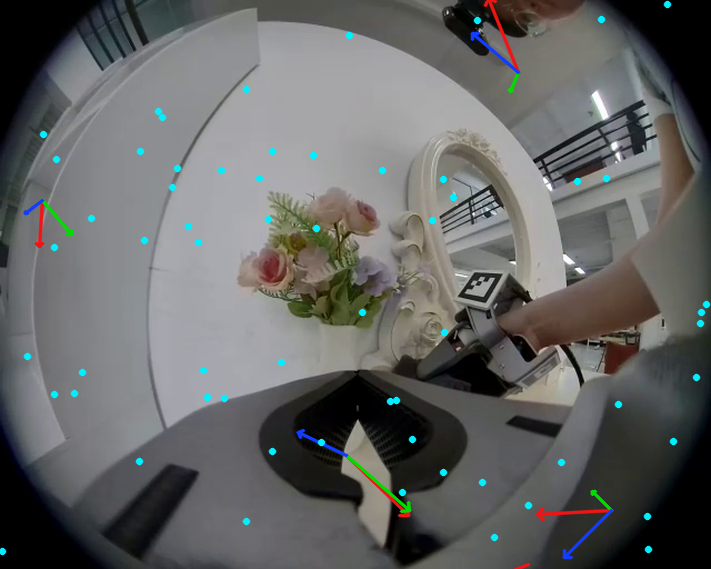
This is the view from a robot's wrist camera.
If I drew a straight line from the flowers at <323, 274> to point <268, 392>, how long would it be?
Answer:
About 11 centimetres.
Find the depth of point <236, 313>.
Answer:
About 27 centimetres.
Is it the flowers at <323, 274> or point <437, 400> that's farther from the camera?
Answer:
The flowers at <323, 274>.
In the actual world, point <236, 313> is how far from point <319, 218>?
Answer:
About 25 centimetres.
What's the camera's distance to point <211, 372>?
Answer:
About 25 centimetres.
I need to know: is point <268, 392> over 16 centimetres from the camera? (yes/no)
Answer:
No.
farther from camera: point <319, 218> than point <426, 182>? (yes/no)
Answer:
No.
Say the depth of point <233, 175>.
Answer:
About 28 centimetres.
